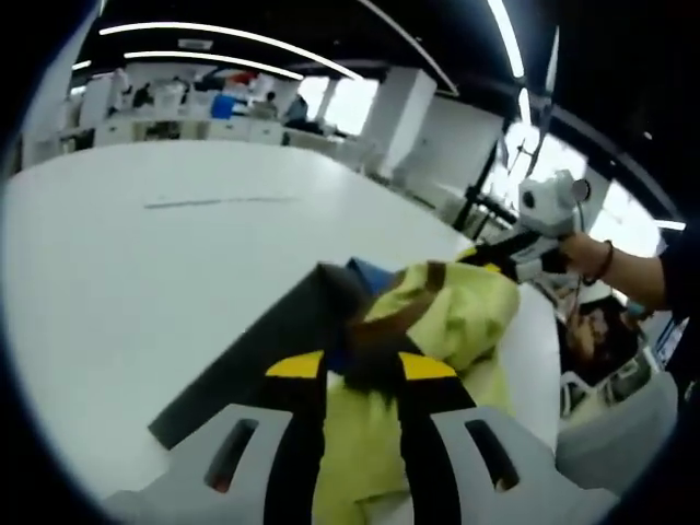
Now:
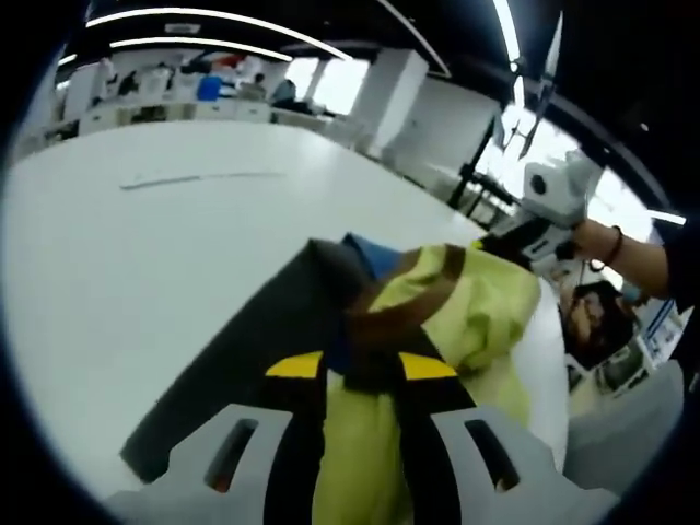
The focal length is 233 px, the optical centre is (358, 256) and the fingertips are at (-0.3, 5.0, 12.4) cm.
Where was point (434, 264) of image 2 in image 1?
[418, 279]
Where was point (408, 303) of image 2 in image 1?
[395, 314]
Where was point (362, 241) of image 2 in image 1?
[364, 265]
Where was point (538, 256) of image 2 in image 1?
[522, 261]
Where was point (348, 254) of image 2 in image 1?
[351, 276]
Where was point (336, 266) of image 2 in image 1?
[342, 286]
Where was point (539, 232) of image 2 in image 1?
[529, 243]
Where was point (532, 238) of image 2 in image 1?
[520, 248]
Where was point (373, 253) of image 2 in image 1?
[372, 275]
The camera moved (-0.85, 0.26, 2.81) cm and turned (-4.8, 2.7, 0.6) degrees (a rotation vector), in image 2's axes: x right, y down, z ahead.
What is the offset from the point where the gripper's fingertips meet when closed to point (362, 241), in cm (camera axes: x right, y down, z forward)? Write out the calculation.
In image 1: (364, 265)
Lens distortion: small
With the camera's turn undone = (364, 265) rotated by (4.8, -2.7, -0.6) degrees = (353, 245)
Disparity in x = 353 - 362 = -9 px, too small to triangulate
Depth ≈ 24.8 cm
Right of the camera = (x - centre x) × depth / focal length = (362 - 358) × 24.8 / 233 = 0.4 cm
Down from the camera = (y - centre y) × depth / focal length = (241 - 256) × 24.8 / 233 = -1.6 cm
Offset = (right, down, depth) - fingertips = (0.4, -1.6, 24.8) - (-0.3, 5.0, 12.4) = (0.7, -6.6, 12.4) cm
Between the fingers? no
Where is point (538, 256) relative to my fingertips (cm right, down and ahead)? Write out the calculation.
In image 1: (522, 261)
Lens distortion: too large to triangulate
Depth ≈ 18.3 cm
Right of the camera ≈ 18.1 cm
Down from the camera ≈ 0.0 cm
Offset = (right, down, depth) - fingertips = (18.1, 0.0, 18.3) - (-0.3, 5.0, 12.4) = (18.4, -5.0, 5.9) cm
Between the fingers? no
